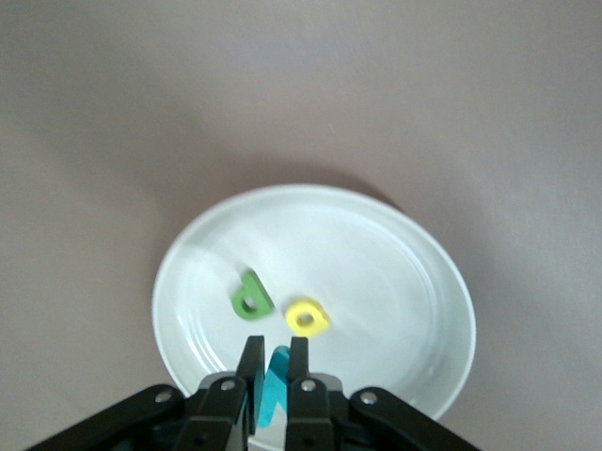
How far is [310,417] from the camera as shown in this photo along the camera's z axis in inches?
3.88

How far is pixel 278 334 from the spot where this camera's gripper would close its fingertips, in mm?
87

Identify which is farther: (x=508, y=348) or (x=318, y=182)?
(x=508, y=348)

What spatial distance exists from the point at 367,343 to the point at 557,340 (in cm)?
12.2

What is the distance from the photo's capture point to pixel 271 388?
0.15 metres

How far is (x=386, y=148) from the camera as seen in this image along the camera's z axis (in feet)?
0.68

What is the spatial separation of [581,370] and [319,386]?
219mm

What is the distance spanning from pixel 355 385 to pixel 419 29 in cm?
22.6

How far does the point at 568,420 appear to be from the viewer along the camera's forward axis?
25.1 cm

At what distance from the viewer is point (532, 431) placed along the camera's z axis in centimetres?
25.8

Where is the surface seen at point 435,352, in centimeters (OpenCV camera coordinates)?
(8.4, 8.0, 23.1)

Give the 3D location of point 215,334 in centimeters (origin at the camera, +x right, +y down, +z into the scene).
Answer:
(-6.1, 7.5, 25.4)

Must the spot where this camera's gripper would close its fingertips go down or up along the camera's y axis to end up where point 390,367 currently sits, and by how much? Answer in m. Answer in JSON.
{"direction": "down", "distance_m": 0.036}

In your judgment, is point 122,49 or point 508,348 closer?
point 122,49

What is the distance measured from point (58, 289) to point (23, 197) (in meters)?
0.07

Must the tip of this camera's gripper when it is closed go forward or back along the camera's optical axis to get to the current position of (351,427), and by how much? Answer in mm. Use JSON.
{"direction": "back", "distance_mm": 57}

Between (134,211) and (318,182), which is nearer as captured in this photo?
(318,182)

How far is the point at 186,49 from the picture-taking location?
0.660 ft

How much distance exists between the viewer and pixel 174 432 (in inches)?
4.15

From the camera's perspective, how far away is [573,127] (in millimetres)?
191

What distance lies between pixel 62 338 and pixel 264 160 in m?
0.22

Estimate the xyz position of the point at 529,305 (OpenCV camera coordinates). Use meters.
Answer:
(0.142, 0.050, 0.227)

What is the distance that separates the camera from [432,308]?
223 mm

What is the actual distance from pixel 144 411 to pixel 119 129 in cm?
17.6

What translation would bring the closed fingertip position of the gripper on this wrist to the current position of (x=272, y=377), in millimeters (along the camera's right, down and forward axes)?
(-2, 2, -15)
